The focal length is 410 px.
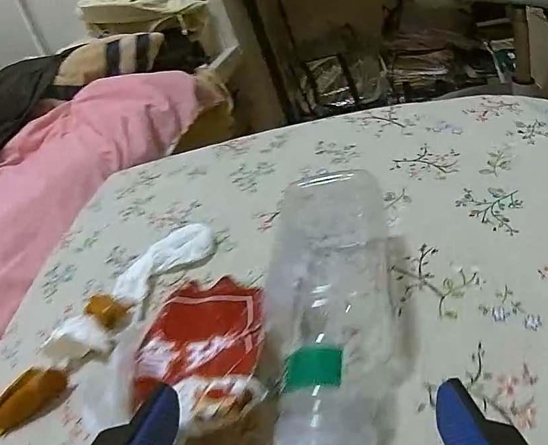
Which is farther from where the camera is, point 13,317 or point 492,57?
point 492,57

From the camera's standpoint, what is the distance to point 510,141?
0.290 m

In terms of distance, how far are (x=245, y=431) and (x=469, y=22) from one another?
159.4 cm

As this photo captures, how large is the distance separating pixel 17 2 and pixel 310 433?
1.539 m

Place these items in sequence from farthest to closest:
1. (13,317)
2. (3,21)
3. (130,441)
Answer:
(3,21) > (13,317) > (130,441)

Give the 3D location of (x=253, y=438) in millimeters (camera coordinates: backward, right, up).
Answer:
(-177, -11, -102)

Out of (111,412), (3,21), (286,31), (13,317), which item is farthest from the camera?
(286,31)

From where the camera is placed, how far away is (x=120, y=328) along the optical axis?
0.865 ft

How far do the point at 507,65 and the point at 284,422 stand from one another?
1.405 metres

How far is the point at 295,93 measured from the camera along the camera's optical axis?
1409 mm

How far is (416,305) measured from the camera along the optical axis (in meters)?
0.206

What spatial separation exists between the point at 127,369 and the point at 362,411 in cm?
11.4

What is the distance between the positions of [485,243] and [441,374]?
93 millimetres

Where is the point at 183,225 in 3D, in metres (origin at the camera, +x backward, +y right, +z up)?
(-0.348, -0.078, -0.002)

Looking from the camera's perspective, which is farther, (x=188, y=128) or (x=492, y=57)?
(x=492, y=57)

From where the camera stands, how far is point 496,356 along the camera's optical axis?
16.4 centimetres

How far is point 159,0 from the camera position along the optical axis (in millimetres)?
934

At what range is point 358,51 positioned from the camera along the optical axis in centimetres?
137.6

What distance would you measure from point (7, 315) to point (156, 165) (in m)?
0.235

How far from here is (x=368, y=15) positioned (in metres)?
1.438

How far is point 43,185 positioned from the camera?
48.0cm

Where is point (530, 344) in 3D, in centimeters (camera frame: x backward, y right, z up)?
(-16.1, 12.1, -5.4)

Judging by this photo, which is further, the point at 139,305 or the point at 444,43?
the point at 444,43
